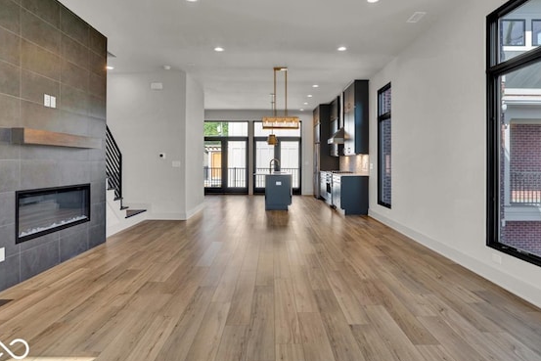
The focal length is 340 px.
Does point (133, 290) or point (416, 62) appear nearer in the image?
point (133, 290)

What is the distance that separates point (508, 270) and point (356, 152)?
4.89 m

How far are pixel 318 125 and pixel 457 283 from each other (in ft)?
27.9

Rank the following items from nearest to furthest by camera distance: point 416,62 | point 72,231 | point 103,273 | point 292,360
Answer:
point 292,360
point 103,273
point 72,231
point 416,62

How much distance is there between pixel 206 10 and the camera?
14.0 ft

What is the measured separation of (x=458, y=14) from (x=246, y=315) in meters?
4.12

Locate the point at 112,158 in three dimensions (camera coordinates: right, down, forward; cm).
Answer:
(-318, -43, 694)

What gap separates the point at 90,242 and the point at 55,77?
217 cm

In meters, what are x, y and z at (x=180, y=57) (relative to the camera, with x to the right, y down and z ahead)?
(-1.61, -2.21, 6.16)

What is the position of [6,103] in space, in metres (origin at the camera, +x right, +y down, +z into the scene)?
(-2.48, -0.73, 3.25)

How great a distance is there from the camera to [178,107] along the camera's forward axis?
23.6ft

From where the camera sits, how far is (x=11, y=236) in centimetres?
332

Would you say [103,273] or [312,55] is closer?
[103,273]

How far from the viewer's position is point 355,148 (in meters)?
7.86

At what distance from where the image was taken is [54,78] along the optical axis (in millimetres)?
3939

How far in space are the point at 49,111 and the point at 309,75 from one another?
5118 mm

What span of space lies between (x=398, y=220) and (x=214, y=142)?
8.13 m

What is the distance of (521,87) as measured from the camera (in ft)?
10.8

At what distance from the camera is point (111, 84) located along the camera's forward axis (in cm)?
736

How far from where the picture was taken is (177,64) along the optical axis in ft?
21.7

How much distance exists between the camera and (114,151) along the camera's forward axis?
7.04 meters

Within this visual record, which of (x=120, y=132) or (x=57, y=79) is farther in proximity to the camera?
(x=120, y=132)

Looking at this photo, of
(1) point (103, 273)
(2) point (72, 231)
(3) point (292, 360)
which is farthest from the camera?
(2) point (72, 231)
